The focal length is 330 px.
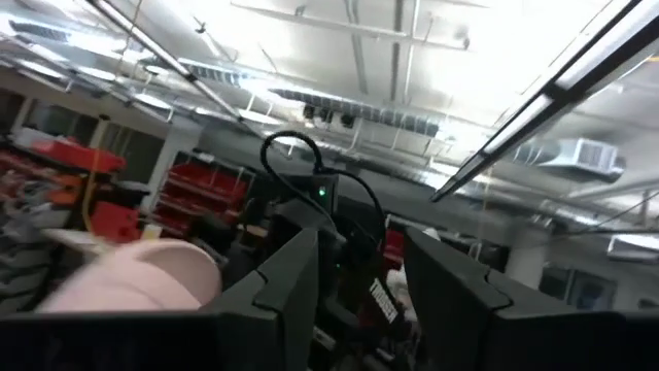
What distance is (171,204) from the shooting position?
15.824 ft

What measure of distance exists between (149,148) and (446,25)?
4.314m

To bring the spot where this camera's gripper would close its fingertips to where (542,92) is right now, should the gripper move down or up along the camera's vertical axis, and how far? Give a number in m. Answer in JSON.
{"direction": "up", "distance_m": 0.521}

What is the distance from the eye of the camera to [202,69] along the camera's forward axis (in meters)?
4.116

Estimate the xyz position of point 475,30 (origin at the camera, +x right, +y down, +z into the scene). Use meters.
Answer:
(1.038, -1.143, 2.393)

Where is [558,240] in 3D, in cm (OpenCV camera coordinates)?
(300.1, 68.9, 437.0)

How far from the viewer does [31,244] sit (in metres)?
2.370

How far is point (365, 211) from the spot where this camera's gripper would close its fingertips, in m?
4.626

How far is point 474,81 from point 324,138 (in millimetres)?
2175

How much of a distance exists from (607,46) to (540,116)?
0.517m

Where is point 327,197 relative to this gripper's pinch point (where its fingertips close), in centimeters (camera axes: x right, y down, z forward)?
(-1.4, -0.9, 27.7)

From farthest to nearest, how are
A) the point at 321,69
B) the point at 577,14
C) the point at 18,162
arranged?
the point at 321,69 → the point at 18,162 → the point at 577,14

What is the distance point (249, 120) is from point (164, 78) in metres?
1.312

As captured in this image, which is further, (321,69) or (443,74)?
(321,69)

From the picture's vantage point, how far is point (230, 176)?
4.902m

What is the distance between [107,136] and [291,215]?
17.861 feet

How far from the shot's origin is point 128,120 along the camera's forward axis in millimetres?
4833

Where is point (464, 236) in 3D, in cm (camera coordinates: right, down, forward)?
(180.0, 64.8, 449.5)

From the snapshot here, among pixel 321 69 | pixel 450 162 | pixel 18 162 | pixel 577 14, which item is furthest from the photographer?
pixel 450 162

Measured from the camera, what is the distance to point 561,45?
226.5 cm

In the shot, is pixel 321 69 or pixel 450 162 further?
pixel 450 162

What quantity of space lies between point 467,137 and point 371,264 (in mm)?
3520

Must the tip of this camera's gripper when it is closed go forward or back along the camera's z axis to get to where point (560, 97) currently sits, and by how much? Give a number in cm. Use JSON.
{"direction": "forward", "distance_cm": 151.2}

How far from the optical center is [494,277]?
71 millimetres

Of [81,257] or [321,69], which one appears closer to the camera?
[81,257]

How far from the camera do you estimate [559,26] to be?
83.53 inches

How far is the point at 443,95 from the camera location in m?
3.308
